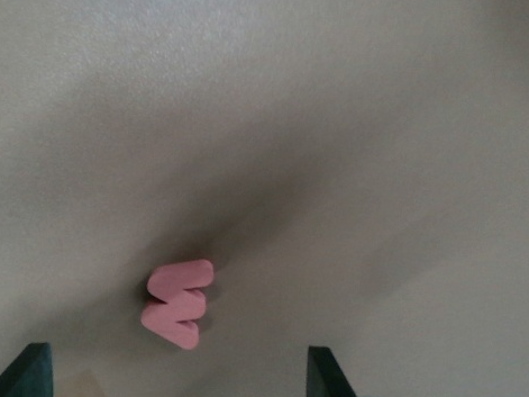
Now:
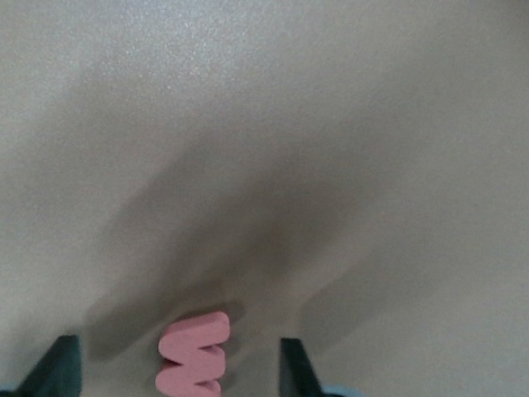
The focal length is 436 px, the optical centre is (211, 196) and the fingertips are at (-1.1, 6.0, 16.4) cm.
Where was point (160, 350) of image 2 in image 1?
[148, 288]
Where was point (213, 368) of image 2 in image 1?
[195, 309]
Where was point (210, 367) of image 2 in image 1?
[192, 308]
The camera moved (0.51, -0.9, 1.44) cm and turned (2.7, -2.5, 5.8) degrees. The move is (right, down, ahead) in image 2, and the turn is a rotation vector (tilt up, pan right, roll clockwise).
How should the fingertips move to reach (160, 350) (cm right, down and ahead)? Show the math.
Match in image 1: (148, 288)
Lens distortion: small
Corrected for the turn = (148, 288) rotated by (-2.7, 2.5, -5.8) degrees = (177, 314)
Parallax in y = 314 − 350 = -36 px
Pixels from centre = 314 − 196 = 118 px
Depth = (focal length × move down − pixels from centre × move ahead) ÷ parallax = (436 × (-0.9) − 118 × 1.44) ÷ (-36) = (-392.4 − 169.92) ÷ (-36) = -562.32 ÷ (-36) = 15.6 cm
Right of the camera = (x − centre x) × depth ÷ focal length = (160 − 211) × 15.6 ÷ 436 = -1.8 cm
Down from the camera = (y − centre y) × depth ÷ focal length = (350 − 196) × 15.6 ÷ 436 = 5.5 cm
From the fingertips = (right, down, depth) − fingertips = (-1.8, 5.5, 15.6) − (-1.1, 6.0, 16.4) = (-0.7, -0.5, -0.8) cm
Between the fingers? yes
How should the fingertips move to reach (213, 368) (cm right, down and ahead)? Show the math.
Match in image 1: (195, 309)
Lens distortion: small
Corrected for the turn = (195, 309) rotated by (-2.7, 2.5, -5.8) degrees = (227, 331)
Parallax in y = 331 − 368 = -37 px
Pixels from centre = 331 − 196 = 135 px
Depth = (focal length × move down − pixels from centre × move ahead) ÷ parallax = (436 × (-0.9) − 135 × 1.44) ÷ (-37) = (-392.4 − 194.4) ÷ (-37) = -586.8 ÷ (-37) = 15.9 cm
Right of the camera = (x − centre x) × depth ÷ focal length = (213 − 211) × 15.9 ÷ 436 = 0.1 cm
Down from the camera = (y − centre y) × depth ÷ focal length = (368 − 196) × 15.9 ÷ 436 = 6.3 cm
From the fingertips = (right, down, depth) − fingertips = (0.1, 6.3, 15.9) − (-1.1, 6.0, 16.4) = (1.2, 0.3, -0.5) cm
Between the fingers? yes
